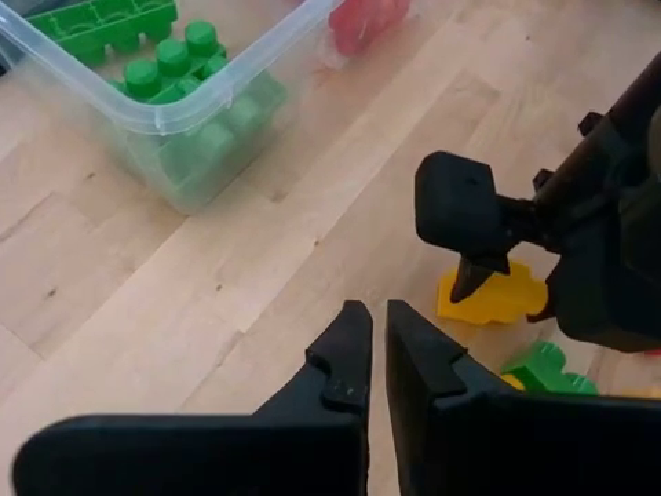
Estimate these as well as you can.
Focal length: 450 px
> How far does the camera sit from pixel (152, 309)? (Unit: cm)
31.9
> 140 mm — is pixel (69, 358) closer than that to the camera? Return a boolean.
false
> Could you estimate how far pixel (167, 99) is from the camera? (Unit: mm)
342
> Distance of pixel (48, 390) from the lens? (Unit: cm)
28.7
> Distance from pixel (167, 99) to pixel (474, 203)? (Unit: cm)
24.4
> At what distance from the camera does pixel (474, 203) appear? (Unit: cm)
23.9
